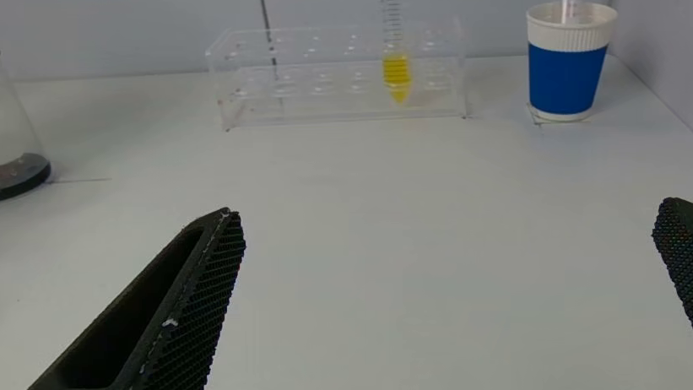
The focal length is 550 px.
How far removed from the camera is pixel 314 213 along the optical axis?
412 mm

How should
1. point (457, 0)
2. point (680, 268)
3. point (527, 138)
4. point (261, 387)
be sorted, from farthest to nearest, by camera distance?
point (457, 0) → point (527, 138) → point (261, 387) → point (680, 268)

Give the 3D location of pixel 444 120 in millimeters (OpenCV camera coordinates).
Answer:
(94, -71, 526)

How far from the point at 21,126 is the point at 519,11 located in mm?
521

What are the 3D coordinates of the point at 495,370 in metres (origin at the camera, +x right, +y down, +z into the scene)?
(0.076, 0.089, 0.268)

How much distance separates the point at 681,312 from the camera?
0.933 ft

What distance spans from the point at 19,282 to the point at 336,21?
1.449ft

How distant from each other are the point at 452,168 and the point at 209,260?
1.178 ft

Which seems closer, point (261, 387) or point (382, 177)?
point (261, 387)

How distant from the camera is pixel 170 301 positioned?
0.098 meters

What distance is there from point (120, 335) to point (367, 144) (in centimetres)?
41.5

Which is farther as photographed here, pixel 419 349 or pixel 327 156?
pixel 327 156

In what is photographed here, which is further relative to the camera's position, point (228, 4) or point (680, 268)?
point (228, 4)

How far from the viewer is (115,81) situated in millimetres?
714

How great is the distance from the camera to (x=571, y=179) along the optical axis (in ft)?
1.362

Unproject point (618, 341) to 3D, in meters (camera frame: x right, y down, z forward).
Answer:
(0.144, 0.078, 0.273)

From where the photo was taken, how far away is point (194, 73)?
70.7cm

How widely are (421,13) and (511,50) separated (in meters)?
0.119

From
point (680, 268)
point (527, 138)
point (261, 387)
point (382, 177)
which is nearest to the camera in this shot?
point (680, 268)

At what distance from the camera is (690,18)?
0.464 meters

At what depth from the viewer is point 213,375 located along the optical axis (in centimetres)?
28.8

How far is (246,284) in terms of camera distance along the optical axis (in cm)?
35.1

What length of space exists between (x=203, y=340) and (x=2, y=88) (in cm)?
44.1
